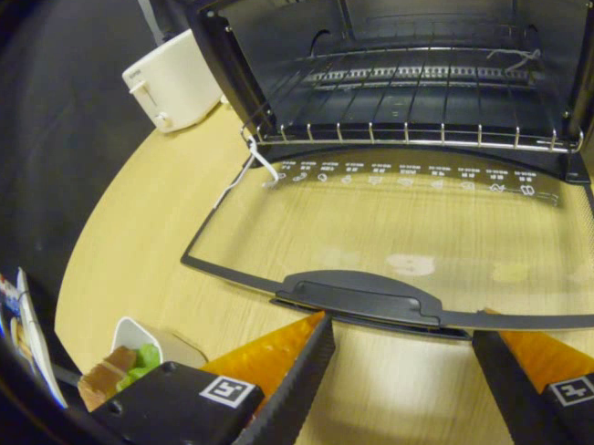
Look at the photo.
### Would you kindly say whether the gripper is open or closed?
It is open.

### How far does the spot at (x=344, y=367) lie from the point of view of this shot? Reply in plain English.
The spot at (x=344, y=367) lies at roughly 0.150 metres from the camera.

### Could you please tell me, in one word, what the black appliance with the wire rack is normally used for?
Cooking

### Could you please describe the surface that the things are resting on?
They are resting on a light wood-coloured table with a curved edge.

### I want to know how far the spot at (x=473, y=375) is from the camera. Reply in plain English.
In this image, the depth of the spot at (x=473, y=375) is roughly 0.114 metres.

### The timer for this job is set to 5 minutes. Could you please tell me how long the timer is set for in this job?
The timer is set for 5 minutes.

